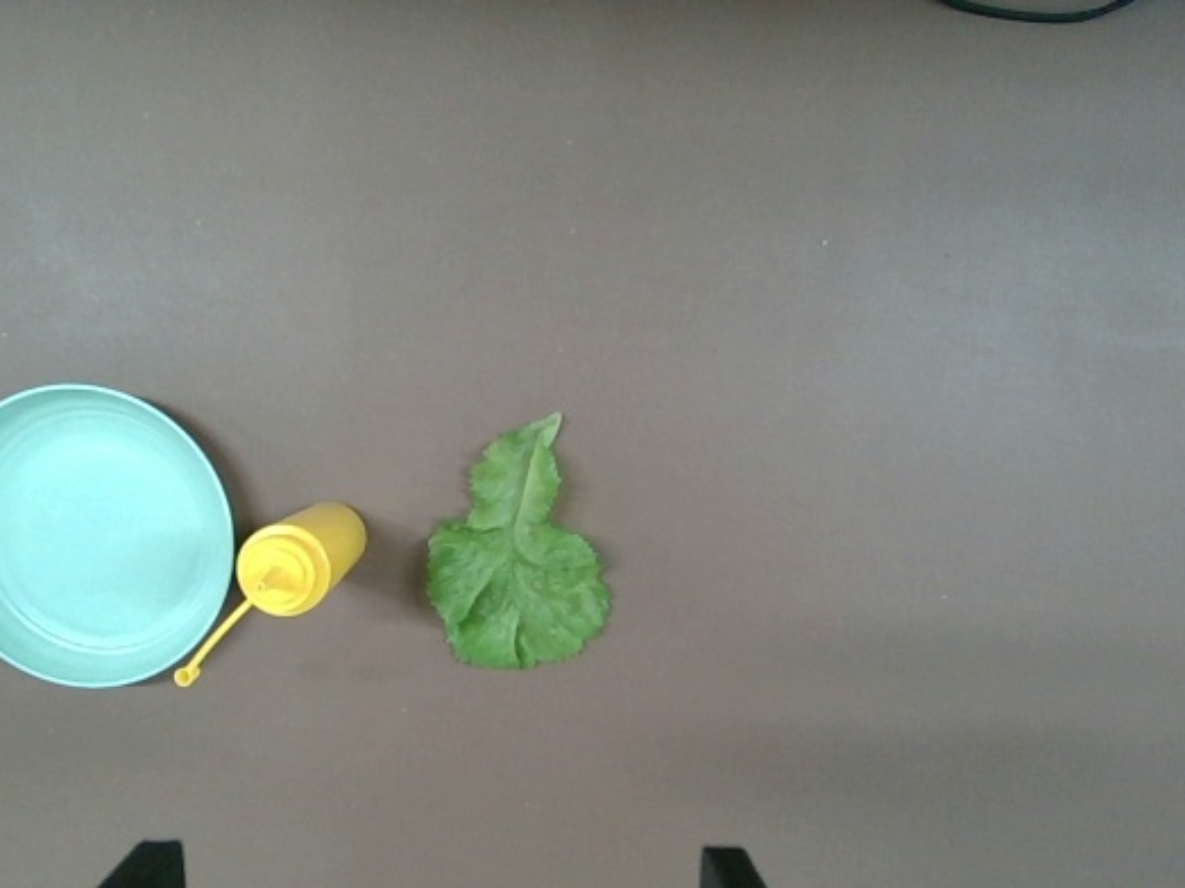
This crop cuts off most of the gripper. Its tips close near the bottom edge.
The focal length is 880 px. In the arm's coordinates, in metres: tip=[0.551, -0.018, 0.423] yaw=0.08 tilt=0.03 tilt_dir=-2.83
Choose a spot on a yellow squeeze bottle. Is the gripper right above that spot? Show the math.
Yellow squeeze bottle: at (293, 560)
Going straight down, the gripper lands at: (503, 562)
Error right in the image ≈ -0.101 m
Error up in the image ≈ 0.021 m
Image right, in the arm's axes = (cos(yaw), sin(yaw)) = (cos(0.08), sin(0.08)) = (0.997, 0.080)
Image up, in the arm's axes = (-sin(yaw), cos(yaw)) = (-0.080, 0.997)
Move = error right * image right + error up * image up = -0.101 * (0.997, 0.080) + 0.021 * (-0.080, 0.997) = (-0.102, 0.013) m
Goal = tip + move = (0.551, -0.018) + (-0.102, 0.013) = (0.449, -0.005) m
Distance to move = sqrt((-0.102)^2 + 0.013^2) = 0.103 m
Lined up (within 0.02 m)? 0.103 >= 0.02, so no
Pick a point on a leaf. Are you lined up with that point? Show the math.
Leaf: at (519, 594)
Going straight down, the gripper lands at: (503, 562)
Error right in the image ≈ 0.010 m
Error up in the image ≈ -0.022 m
Image right, in the arm's axes = (cos(yaw), sin(yaw)) = (cos(0.08), sin(0.08)) = (0.997, 0.080)
Image up, in the arm's axes = (-sin(yaw), cos(yaw)) = (-0.080, 0.997)
Move = error right * image right + error up * image up = 0.010 * (0.997, 0.080) + (-0.022) * (-0.080, 0.997) = (0.012, -0.021) m
Goal = tip + move = (0.551, -0.018) + (0.012, -0.021) = (0.563, -0.039) m
Distance to move = sqrt(0.012^2 + (-0.021)^2) = 0.024 m
Lined up (within 0.02 m)? 0.024 >= 0.02, so no
